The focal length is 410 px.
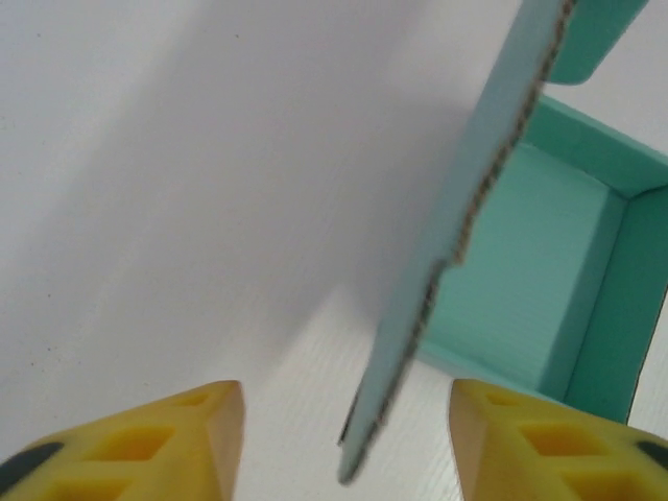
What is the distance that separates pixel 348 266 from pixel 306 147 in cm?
7.2

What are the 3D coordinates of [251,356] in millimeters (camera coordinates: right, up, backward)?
(-41, -54, -210)

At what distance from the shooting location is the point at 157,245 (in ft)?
0.708

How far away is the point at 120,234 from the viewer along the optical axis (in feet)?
0.706

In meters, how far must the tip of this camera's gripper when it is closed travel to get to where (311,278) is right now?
0.130

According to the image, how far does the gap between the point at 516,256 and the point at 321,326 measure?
117mm

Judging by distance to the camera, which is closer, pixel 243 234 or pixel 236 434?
pixel 236 434

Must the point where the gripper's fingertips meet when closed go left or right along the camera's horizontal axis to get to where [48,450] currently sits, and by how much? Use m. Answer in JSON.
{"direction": "left", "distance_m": 0.046}

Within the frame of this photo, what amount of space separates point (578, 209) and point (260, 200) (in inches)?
7.32

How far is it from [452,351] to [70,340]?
0.197 metres

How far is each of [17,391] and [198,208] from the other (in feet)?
0.409

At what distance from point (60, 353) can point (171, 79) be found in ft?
0.521

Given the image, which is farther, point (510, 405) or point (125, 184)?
point (125, 184)

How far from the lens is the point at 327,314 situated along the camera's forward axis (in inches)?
8.57

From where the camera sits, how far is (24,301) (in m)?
0.205

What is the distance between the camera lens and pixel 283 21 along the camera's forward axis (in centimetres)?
24.8

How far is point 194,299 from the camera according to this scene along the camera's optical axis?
213 millimetres

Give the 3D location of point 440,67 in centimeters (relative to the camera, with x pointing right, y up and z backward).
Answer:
(6.8, 11.4, -25.2)

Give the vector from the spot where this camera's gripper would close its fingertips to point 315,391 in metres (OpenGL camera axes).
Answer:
(-0.010, -0.038, -0.117)

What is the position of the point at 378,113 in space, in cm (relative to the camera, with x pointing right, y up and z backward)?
(2.8, 8.1, -24.3)

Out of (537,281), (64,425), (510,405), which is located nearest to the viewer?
(510,405)

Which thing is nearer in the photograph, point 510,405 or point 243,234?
point 510,405

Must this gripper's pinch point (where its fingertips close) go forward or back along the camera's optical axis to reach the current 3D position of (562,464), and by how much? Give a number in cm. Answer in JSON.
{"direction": "back", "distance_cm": 3.6}

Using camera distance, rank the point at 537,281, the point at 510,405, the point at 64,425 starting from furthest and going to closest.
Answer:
1. the point at 537,281
2. the point at 64,425
3. the point at 510,405

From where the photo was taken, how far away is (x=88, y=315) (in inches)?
8.12

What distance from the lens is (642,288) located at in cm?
21.4

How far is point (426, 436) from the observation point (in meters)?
0.211
